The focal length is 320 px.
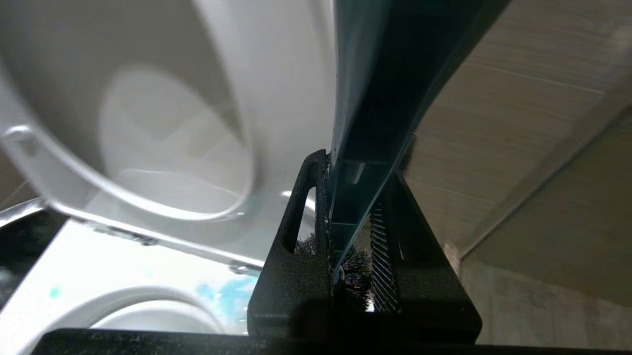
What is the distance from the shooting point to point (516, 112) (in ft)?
1.68

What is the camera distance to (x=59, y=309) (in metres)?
0.42

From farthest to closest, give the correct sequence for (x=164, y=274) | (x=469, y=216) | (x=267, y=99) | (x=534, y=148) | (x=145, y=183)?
(x=469, y=216) → (x=534, y=148) → (x=164, y=274) → (x=145, y=183) → (x=267, y=99)

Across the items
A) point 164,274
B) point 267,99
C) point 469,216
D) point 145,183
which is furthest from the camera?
point 469,216

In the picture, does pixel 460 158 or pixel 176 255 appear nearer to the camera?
pixel 176 255

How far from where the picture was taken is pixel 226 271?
450 mm

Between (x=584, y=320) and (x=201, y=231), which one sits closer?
(x=201, y=231)

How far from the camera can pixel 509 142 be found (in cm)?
55.7

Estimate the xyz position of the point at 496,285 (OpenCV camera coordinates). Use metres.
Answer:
(0.452, 0.268, 0.819)

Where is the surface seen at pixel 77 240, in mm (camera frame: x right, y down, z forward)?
(-353, 88, 468)

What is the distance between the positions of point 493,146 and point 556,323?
1.739ft

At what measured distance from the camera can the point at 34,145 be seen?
36.1 centimetres

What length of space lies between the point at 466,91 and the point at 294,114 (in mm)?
384

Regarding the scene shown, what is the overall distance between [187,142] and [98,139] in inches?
4.41

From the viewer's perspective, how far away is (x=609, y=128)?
1.541 feet

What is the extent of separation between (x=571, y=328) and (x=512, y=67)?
69.9 centimetres

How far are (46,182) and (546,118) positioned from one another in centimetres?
71.4

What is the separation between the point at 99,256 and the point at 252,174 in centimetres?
32.5

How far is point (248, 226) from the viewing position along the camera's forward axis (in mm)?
361

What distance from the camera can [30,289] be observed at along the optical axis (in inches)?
16.93

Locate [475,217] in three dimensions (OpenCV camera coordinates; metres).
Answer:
(0.355, 0.084, 0.731)

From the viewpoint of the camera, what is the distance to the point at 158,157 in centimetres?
34.8

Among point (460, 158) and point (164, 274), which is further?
point (460, 158)
